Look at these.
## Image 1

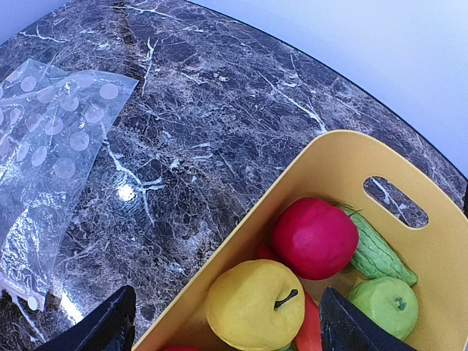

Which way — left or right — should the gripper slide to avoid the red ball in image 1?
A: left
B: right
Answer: A
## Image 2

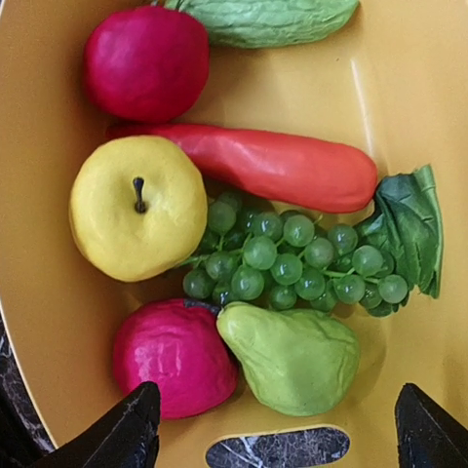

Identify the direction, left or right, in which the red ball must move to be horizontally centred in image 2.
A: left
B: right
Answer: B
